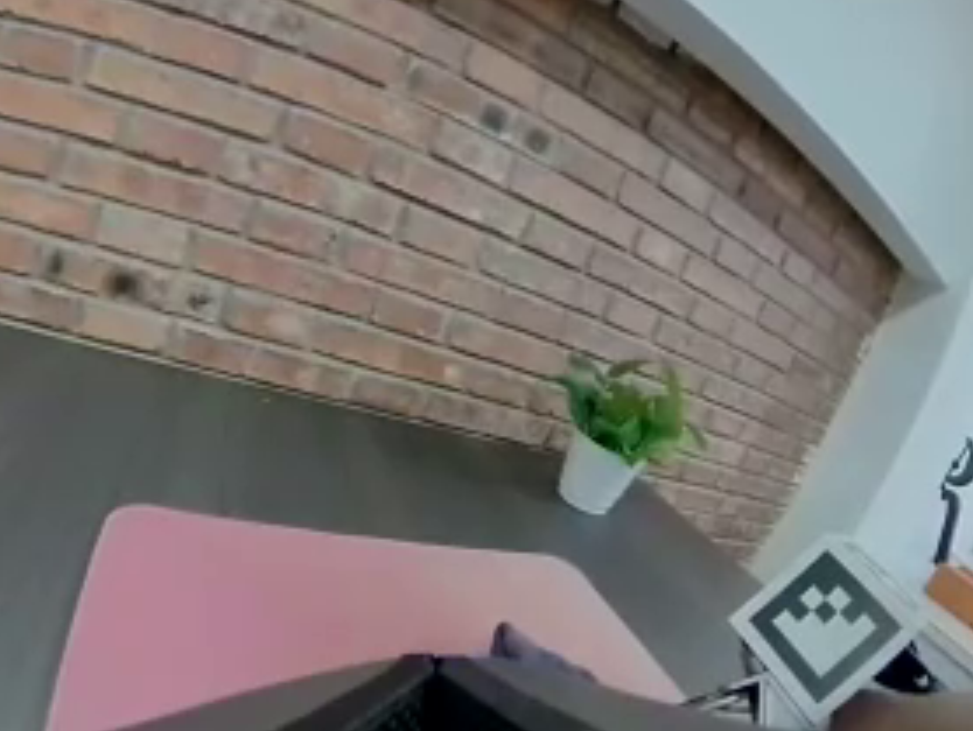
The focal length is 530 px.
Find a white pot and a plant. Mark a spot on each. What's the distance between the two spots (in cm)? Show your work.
White pot: at (589, 480), depth ≈ 69.7 cm
Plant: at (638, 421), depth ≈ 69.0 cm
Offset across the image ≈ 10.5 cm
Depth offset = 69.7 - 69.0 = 0.7 cm
Total distance = sqrt(offset across the image^2 + depth offset^2) = sqrt(10.5^2 + 0.7^2) = 10.5 cm
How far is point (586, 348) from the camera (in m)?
0.843
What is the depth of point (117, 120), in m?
0.527
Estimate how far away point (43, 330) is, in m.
0.585
